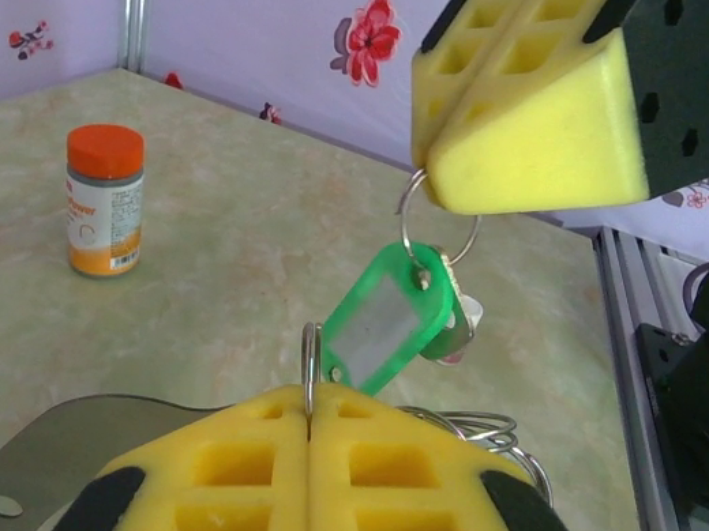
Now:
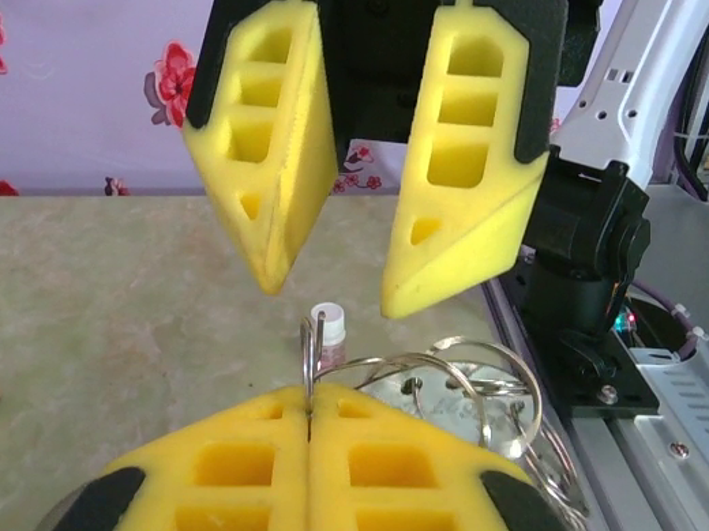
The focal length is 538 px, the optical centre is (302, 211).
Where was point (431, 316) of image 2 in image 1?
[555, 352]
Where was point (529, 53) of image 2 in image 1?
moved
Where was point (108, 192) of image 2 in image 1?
[263, 117]
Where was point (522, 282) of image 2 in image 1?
[665, 358]
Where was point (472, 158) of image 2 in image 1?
moved
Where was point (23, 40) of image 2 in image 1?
out of view
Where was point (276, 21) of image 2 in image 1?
moved
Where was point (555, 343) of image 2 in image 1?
[690, 433]
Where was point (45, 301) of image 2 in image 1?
[192, 193]
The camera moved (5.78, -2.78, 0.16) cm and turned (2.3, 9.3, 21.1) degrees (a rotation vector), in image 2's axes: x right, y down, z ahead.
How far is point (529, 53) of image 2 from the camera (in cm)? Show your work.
In image 1: it moved, so can't triangulate
Estimated depth ~ 10.6 cm
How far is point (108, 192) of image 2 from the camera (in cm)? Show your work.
In image 1: (263, 117)
Lens distortion: small
Corrected for the turn = (263, 117) rotated by (-2.3, -9.3, -21.1) degrees = (147, 173)
Shift in x = 147 - 108 = 39 px
Pixels from centre = 147 - 302 = -155 px
Depth = (focal length * move right - pixels from centre * move ahead) / shift = (538 * 5.78 - (-155) * 0.16) / 39 = (3109.64 - (-24.8)) / 39 = 3134.44 / 39 = 80.4 cm
